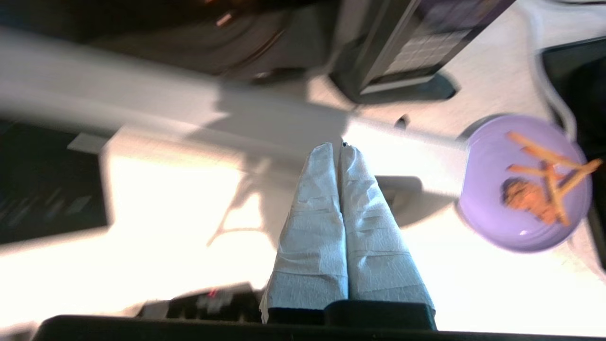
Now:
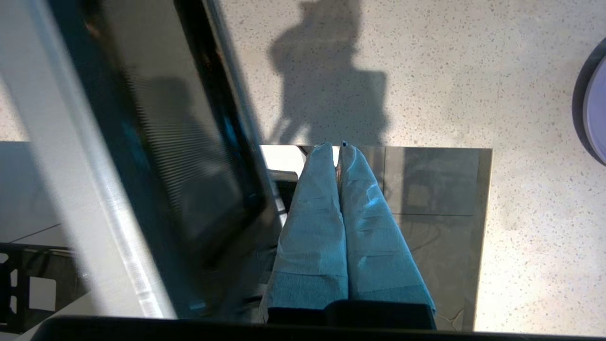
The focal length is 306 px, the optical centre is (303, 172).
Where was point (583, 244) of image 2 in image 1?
[507, 321]
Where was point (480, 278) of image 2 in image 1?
out of view
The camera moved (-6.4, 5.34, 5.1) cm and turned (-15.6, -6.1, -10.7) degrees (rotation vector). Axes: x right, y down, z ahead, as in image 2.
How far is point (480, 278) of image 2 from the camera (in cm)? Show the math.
Match in image 1: out of view, so can't triangulate
Depth by eye ≈ 41.2 cm
